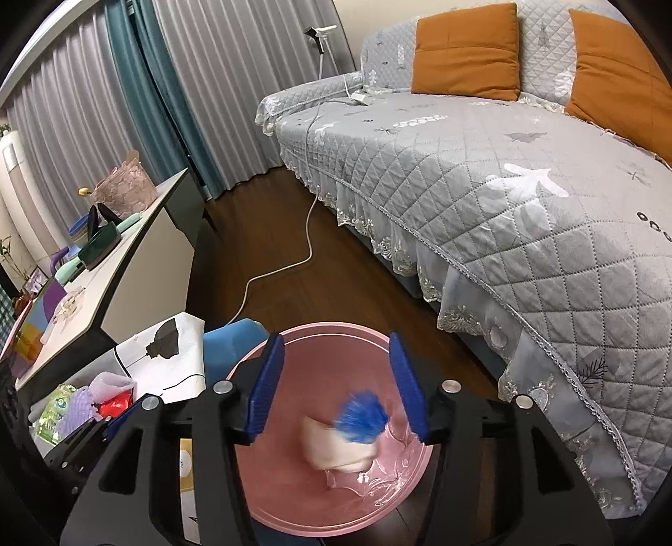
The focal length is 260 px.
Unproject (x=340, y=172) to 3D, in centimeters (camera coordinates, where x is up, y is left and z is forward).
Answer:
(25.3, -1.2, 59.9)

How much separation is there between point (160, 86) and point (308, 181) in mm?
1596

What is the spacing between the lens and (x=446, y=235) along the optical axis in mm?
318

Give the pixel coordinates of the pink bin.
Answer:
(293, 512)

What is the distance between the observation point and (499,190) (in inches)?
8.23

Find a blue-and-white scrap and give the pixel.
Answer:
(356, 433)

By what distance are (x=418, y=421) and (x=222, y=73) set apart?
2.209 m

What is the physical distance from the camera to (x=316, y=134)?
2.173 feet

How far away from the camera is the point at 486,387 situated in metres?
0.426

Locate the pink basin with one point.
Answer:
(268,510)

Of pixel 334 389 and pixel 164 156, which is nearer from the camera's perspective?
pixel 334 389

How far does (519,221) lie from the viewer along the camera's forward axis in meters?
0.193

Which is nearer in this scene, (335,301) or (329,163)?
(329,163)

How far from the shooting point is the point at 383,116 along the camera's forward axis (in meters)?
0.530

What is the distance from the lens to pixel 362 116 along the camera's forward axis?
0.592 m

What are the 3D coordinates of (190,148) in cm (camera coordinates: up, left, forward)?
(98.0, 111.7, 157.3)

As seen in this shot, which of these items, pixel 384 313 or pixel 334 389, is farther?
pixel 384 313

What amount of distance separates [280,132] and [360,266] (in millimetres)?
886

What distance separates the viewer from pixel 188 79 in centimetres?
126.2

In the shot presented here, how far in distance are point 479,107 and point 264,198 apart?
4.290 ft
